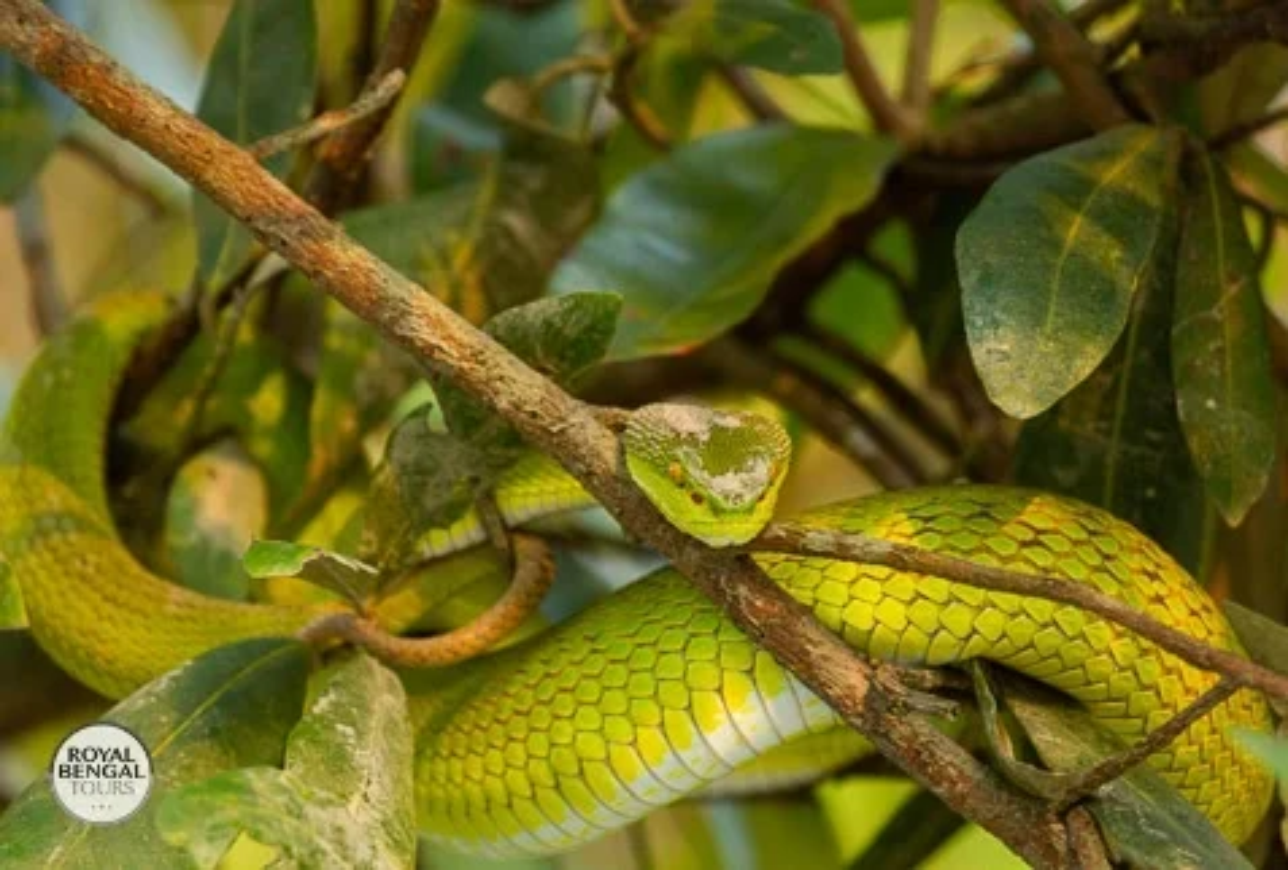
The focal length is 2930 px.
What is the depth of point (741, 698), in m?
0.535
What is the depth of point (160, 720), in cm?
53.9
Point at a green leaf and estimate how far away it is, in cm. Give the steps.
Position in the image: (1221, 344)
Edges: (1205, 152), (1238, 522)
Apparent span = √((1238 − 1205)² + (522 − 152)²) = 371 px
Real span ≈ 7.2 cm
Depth = focal length × real span ÷ apparent span = 2930 × 7.2 ÷ 371 = 56.9 cm
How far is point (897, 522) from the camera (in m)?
0.543
